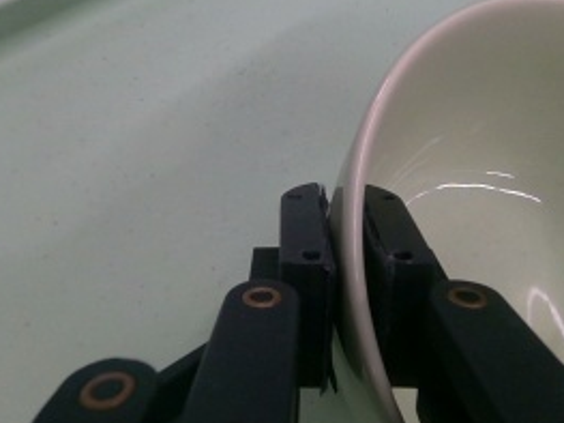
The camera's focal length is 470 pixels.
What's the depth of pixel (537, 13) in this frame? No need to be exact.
9 centimeters
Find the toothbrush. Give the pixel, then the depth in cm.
not visible
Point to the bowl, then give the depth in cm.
(530, 155), 13 centimeters
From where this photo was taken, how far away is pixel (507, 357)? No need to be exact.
6 centimeters
